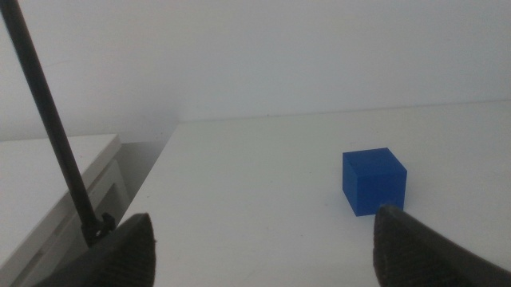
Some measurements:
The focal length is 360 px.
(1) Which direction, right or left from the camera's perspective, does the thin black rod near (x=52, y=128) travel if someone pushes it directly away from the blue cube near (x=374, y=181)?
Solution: left
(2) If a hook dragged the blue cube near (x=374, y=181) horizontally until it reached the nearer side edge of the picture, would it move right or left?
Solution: right
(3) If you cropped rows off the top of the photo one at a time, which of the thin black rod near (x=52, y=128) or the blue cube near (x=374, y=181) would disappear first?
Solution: the thin black rod
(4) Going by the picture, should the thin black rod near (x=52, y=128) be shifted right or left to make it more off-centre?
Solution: left
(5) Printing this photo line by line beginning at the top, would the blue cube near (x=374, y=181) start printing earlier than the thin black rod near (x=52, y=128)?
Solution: no
